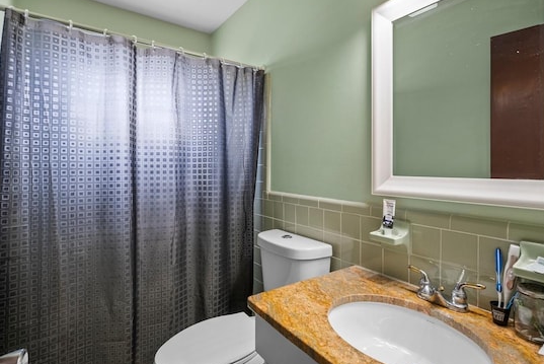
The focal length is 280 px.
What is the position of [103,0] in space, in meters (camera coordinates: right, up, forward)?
(-1.21, 1.31, 2.00)

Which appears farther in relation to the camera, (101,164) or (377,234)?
(101,164)

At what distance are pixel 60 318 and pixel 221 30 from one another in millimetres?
2212

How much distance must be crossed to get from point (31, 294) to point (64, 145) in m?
0.66

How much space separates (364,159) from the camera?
1.21 meters

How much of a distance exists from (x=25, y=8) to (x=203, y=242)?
1.92 metres

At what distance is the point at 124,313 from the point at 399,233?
138 cm

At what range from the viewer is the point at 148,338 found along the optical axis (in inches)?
61.0

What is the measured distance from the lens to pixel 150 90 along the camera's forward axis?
149 centimetres

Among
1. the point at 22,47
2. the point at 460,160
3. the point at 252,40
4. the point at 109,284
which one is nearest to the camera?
the point at 460,160

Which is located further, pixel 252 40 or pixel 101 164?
pixel 252 40

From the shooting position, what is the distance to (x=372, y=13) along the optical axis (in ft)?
3.67

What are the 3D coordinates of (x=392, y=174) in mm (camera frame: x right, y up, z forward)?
(476, 29, 1103)

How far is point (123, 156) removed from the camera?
1408 millimetres

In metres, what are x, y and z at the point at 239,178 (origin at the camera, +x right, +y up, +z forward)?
(-0.20, 0.02, 1.76)

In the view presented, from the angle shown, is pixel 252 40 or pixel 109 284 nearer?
pixel 109 284

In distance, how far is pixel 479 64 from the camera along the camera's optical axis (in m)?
0.86

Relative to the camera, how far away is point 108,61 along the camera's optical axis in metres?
1.37

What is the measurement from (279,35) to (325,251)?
1287mm

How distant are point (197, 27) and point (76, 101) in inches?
58.0

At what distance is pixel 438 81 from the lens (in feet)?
3.19

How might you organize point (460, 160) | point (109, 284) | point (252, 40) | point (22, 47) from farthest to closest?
point (252, 40) → point (109, 284) → point (22, 47) → point (460, 160)

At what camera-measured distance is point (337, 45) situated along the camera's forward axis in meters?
1.32
